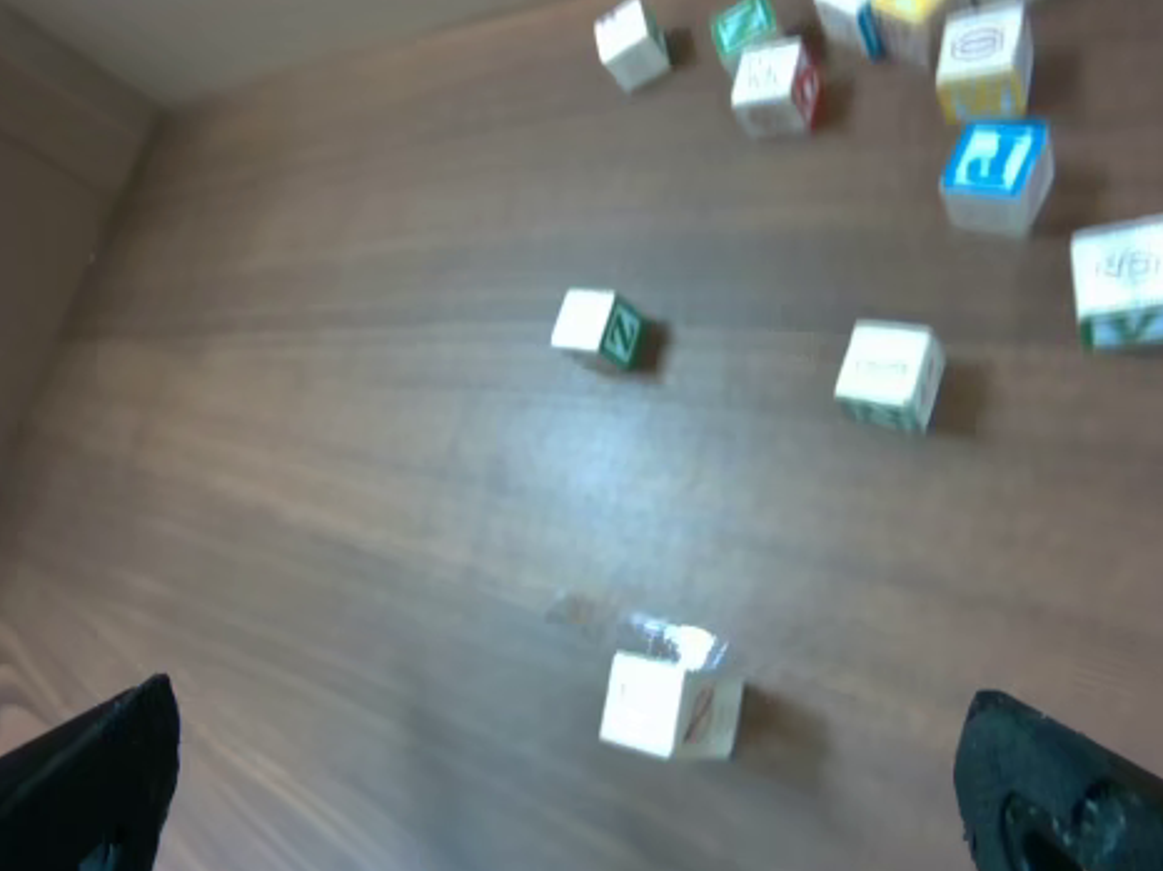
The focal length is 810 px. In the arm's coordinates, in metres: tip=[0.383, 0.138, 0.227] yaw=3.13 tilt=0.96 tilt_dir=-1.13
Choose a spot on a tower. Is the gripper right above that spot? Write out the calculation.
Tower: pixel (670, 697)
Where the gripper would land: (932, 758)
Offset right in the image ≈ -0.073 m
Offset up in the image ≈ 0.019 m
Image right, in the arm's axes = (cos(yaw), sin(yaw)) = (cos(3.13), sin(3.13)) = (-1.000, 0.012)
Image up, in the arm's axes = (-sin(yaw), cos(yaw)) = (-0.012, -1.000)
Move = offset right × image right + offset up × image up = -0.073 × (-1.000, 0.012) + 0.019 × (-0.012, -1.000) = (0.073, -0.020) m
Target = tip + move = (0.383, 0.138) + (0.073, -0.020) = (0.456, 0.118) m
Distance to move = √(0.073² + (-0.020)²) = 0.076 m
Lined up (within 0.02 m)? 0.076 ≥ 0.02, so no
